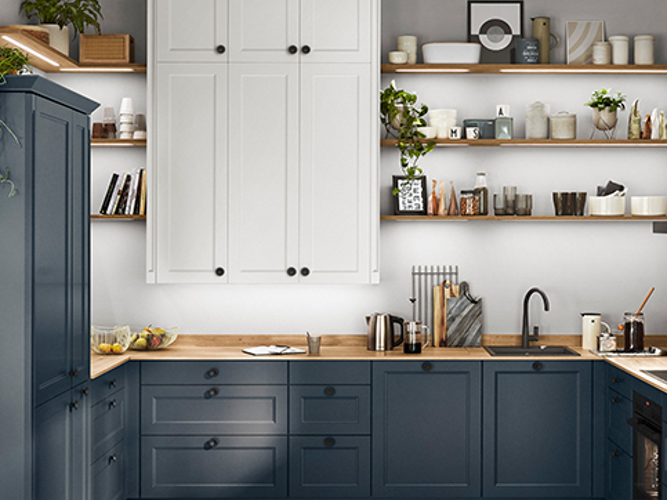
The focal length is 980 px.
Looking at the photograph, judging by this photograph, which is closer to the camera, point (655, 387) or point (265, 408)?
point (655, 387)

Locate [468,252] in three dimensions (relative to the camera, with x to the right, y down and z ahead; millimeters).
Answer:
(808, 16, 5881)

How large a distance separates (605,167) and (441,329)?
4.48ft

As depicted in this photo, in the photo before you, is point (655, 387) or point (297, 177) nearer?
point (655, 387)

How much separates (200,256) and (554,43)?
7.89ft

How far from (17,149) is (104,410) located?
161cm

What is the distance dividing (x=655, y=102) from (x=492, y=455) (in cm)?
228

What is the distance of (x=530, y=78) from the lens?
587 centimetres

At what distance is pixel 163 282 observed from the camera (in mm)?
5499

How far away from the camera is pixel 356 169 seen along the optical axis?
18.0 feet

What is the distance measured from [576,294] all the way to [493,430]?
1.08 m

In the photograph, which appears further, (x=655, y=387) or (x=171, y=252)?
(x=171, y=252)

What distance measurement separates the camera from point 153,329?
5682 mm

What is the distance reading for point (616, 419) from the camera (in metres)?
5.08

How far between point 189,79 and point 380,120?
1.09 metres

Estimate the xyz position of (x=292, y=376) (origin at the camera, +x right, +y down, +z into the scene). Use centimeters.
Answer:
(-23, 69, 529)

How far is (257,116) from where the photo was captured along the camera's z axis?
550 centimetres

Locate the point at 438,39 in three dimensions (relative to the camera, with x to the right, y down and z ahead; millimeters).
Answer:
(616, -1233, 5875)

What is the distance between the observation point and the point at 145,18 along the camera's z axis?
230 inches

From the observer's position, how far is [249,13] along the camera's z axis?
5512mm

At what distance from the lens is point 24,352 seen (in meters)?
3.70
